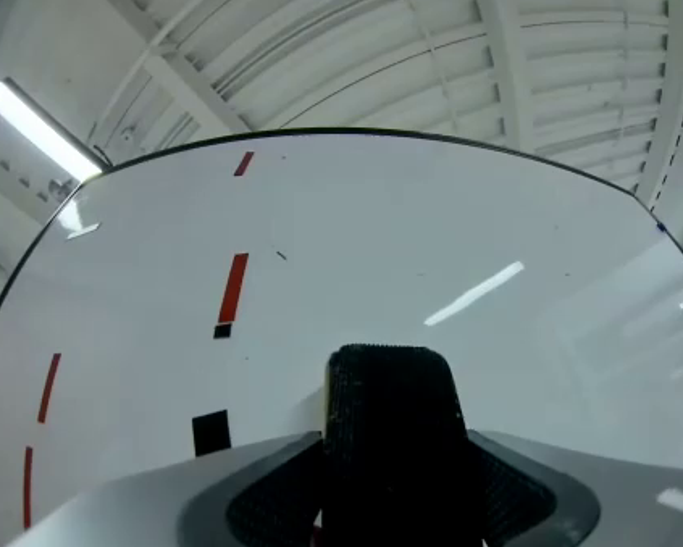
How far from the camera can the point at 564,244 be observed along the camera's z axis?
0.192 metres

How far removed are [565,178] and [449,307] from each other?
0.421 meters

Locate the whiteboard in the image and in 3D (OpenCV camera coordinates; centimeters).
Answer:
[551,310], at (15.6, 2.3, 13.9)

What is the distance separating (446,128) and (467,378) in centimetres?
175.6

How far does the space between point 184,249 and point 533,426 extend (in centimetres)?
27.7

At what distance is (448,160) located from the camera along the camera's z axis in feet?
0.983

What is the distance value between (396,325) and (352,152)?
0.817 feet

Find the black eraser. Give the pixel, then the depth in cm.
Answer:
(388,455), 7.5 cm

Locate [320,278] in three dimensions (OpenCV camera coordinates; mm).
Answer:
(-14, 3, 165)

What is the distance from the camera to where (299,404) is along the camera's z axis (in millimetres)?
112

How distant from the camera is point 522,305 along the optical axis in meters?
0.143

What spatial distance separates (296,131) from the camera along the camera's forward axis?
0.356m

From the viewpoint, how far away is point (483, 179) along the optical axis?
268mm

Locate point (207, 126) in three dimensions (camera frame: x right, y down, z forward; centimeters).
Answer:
(-73.6, -79.9, 121.3)

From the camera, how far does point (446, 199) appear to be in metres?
0.231

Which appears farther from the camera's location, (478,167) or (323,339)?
(478,167)

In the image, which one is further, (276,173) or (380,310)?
(276,173)

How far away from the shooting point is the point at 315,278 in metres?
0.165

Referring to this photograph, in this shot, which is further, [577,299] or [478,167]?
[478,167]
